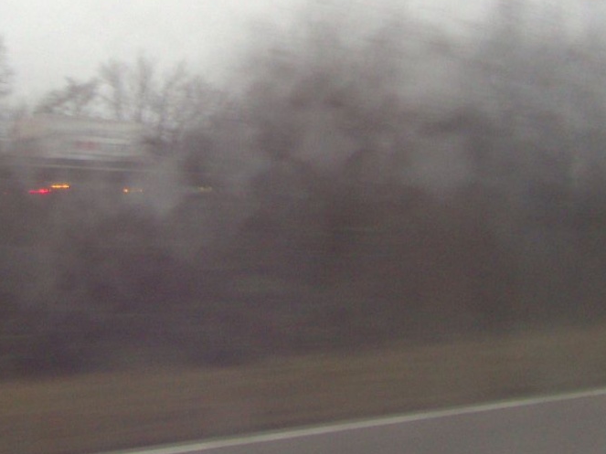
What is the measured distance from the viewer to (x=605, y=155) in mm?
16689

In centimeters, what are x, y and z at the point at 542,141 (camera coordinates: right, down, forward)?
(389, -137, 1570)

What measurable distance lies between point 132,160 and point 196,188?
1.08m

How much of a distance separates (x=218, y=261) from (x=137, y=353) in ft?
8.60

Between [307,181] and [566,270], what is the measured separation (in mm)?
4971

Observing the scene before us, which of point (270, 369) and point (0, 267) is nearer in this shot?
point (270, 369)

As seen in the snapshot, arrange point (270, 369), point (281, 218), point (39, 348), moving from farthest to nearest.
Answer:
point (281, 218) → point (39, 348) → point (270, 369)

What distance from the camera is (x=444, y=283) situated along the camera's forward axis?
46.7 feet

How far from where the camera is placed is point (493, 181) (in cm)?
1505

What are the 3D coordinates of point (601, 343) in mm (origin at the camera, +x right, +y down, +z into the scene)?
(3384, 1284, 11090)

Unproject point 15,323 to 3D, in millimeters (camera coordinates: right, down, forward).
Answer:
(-3179, 1032, 9634)

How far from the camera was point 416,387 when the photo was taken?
25.8 feet

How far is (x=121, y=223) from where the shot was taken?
39.8 ft

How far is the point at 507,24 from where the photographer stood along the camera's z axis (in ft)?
59.4

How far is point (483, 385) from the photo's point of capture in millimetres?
8111

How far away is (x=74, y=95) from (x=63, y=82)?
0.25 m

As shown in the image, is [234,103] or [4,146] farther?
[234,103]

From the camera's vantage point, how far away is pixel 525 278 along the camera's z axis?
648 inches

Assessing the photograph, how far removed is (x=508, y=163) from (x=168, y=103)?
21.3 feet

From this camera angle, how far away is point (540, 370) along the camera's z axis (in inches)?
354

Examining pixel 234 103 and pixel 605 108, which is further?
pixel 605 108

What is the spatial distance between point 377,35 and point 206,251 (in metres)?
4.75

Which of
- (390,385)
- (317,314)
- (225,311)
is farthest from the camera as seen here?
(317,314)
